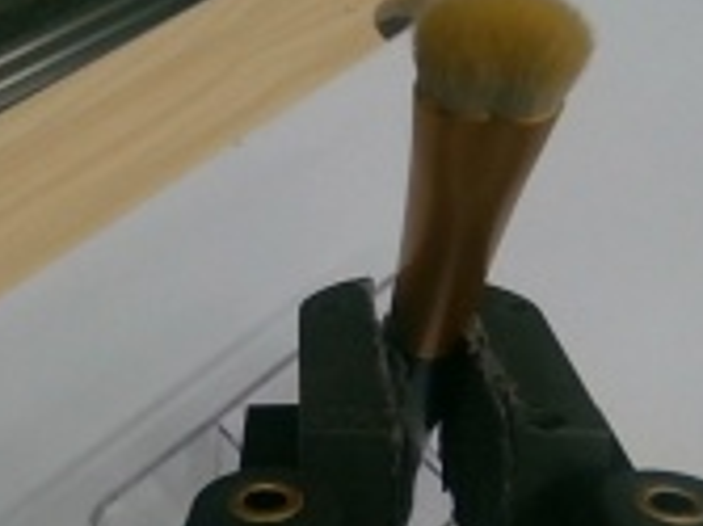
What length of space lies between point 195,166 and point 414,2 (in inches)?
6.68

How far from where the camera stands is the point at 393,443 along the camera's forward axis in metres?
0.081

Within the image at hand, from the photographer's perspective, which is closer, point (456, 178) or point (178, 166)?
point (456, 178)

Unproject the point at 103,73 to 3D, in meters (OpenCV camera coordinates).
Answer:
(-0.125, -0.095, 0.459)

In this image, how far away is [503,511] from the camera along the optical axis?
8.1cm

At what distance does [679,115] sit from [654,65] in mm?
36

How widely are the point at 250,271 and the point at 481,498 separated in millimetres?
301

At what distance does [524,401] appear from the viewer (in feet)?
0.279

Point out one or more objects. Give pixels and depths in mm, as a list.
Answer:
- brush [473, 174]: 76 mm

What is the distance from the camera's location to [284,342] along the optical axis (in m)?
0.366

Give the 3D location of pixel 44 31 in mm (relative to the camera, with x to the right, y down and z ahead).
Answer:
(-456, -342, 1357)

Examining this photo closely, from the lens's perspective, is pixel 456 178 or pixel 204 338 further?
pixel 204 338

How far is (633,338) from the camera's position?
389mm

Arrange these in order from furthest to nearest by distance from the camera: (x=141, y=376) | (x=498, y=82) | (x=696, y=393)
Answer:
(x=696, y=393), (x=141, y=376), (x=498, y=82)

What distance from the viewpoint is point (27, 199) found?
1.351ft

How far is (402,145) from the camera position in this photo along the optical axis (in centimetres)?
43.3

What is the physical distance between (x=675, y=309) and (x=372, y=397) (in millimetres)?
344

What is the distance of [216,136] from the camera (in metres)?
0.446
